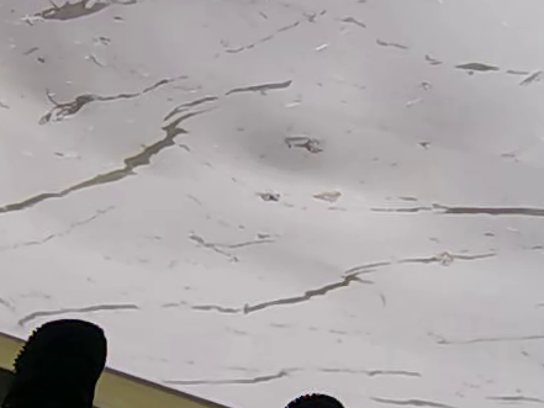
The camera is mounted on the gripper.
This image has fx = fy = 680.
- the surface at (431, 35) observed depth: 5.5 inches
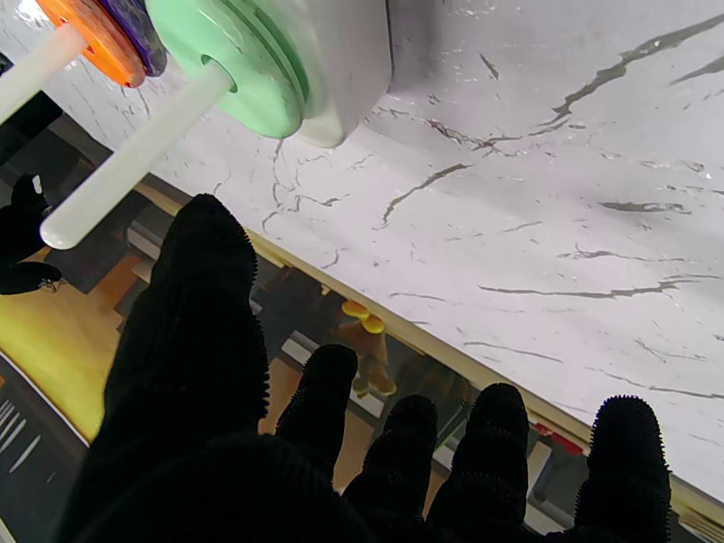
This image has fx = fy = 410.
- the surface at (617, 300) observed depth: 7.4 inches
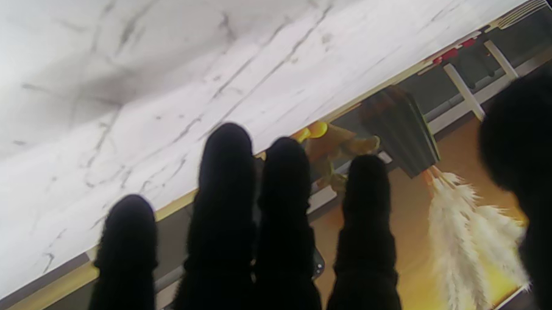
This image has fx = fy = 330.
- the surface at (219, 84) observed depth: 6.5 inches
